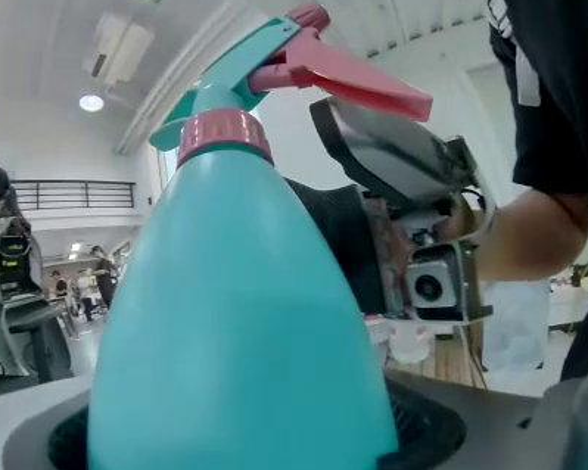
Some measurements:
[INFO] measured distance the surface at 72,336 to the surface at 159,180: 4.1 m.
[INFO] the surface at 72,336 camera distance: 2.4 m.
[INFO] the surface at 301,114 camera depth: 2.7 m.
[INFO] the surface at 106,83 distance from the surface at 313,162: 4.8 m.
